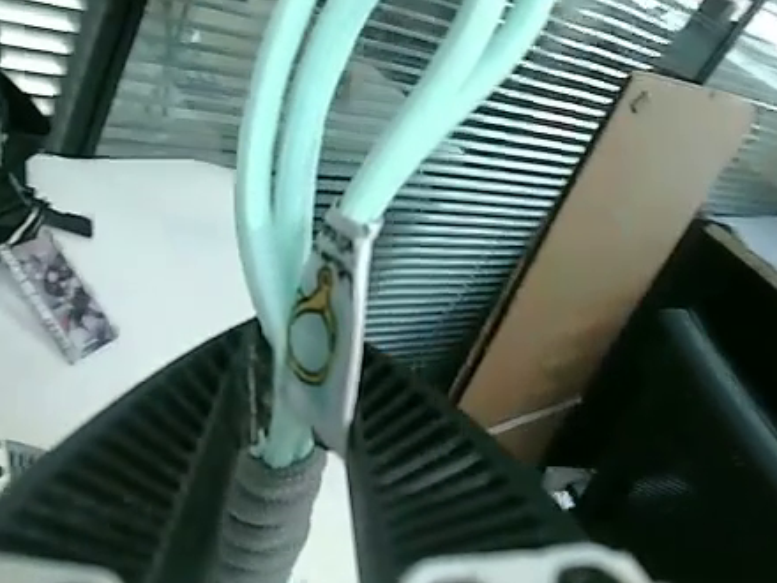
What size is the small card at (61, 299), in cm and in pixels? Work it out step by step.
True size ≈ 9.5 cm
Opposite edges: (25, 243), (95, 351)
Size in the image = sqrt((95 - 25)^2 + (351 - 243)^2) = 129 px
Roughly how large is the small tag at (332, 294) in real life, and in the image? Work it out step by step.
True size ≈ 3.3 cm
Opposite edges: (314, 427), (343, 216)
Size in the image = sqrt((343 - 314)^2 + (427 - 216)^2) = 213 px
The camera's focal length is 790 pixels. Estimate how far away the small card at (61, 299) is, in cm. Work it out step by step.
Distance from the camera = focal length * true size / size in the image = 790 * 9.5 / 129 = 58.2 cm
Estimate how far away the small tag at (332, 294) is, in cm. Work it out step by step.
Distance from the camera = focal length * true size / size in the image = 790 * 3.3 / 213 = 12.2 cm
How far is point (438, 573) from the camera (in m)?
0.079
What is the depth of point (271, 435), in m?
0.130
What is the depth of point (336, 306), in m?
0.114
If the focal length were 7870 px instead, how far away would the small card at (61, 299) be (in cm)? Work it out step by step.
Distance from the camera = focal length * true size / size in the image = 7870 * 9.5 / 129 = 579.6 cm
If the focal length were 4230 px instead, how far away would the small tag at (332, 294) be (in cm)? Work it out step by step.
Distance from the camera = focal length * true size / size in the image = 4230 * 3.3 / 213 = 65.5 cm
